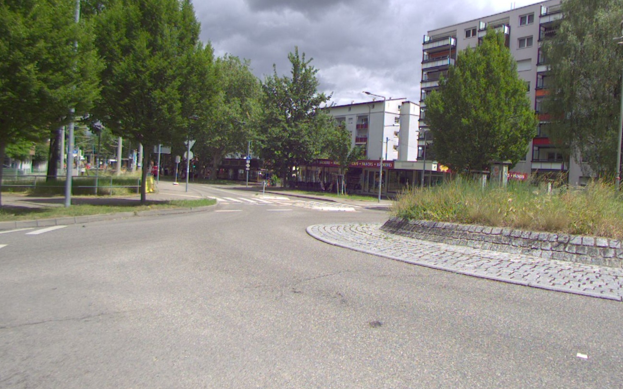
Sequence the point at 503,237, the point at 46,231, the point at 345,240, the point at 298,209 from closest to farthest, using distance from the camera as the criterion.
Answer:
the point at 503,237, the point at 345,240, the point at 46,231, the point at 298,209

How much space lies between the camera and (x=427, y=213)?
1068 centimetres

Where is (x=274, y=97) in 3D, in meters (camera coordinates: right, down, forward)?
(-4.07, -10.25, 51.29)

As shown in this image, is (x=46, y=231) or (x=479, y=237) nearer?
(x=479, y=237)

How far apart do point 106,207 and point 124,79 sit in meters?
4.42

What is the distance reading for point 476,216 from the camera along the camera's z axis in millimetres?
9421

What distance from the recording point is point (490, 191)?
9602 mm

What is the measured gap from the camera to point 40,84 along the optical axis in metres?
11.4

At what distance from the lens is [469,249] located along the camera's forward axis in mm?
8317

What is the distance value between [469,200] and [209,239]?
5353 millimetres

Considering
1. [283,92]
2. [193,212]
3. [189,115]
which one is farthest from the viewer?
[283,92]

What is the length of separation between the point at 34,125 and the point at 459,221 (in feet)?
36.2

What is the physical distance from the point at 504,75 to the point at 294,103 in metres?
27.7

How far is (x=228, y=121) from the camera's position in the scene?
71026mm

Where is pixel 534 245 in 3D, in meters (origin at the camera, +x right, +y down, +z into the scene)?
(3.77, 0.82, 8.02)

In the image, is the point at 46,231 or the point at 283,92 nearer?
the point at 46,231

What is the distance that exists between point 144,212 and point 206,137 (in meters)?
55.4

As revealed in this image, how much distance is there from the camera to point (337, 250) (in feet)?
26.5

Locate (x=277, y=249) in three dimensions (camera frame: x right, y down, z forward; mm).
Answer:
(-594, 913, 8315)

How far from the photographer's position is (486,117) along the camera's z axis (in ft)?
84.4

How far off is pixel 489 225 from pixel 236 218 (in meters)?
8.27

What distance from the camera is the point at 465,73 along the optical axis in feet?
87.3

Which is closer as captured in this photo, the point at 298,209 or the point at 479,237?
the point at 479,237
